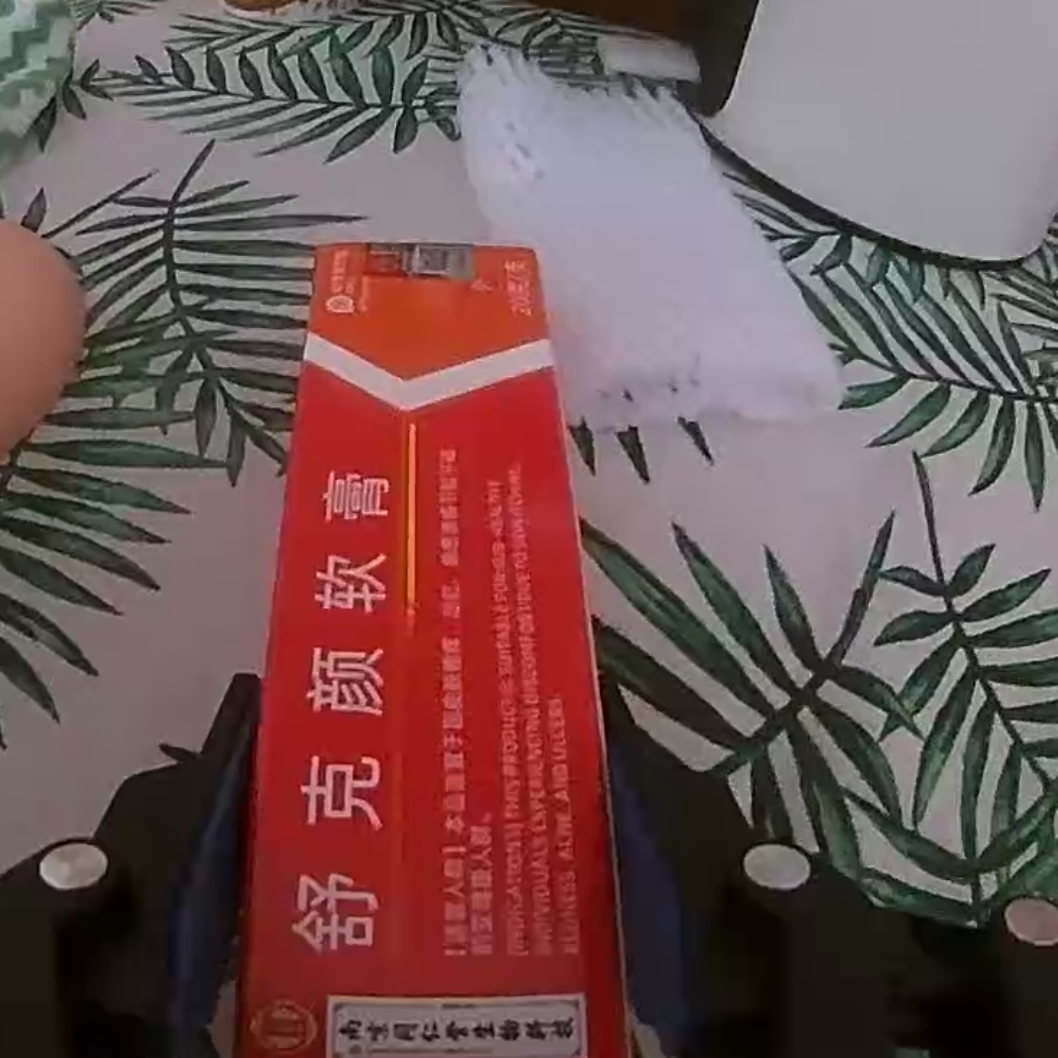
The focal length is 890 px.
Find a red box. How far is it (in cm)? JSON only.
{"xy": [434, 953], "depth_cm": 8.6}
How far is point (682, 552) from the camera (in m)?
0.159
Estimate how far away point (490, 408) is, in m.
0.137
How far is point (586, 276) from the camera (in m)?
0.189
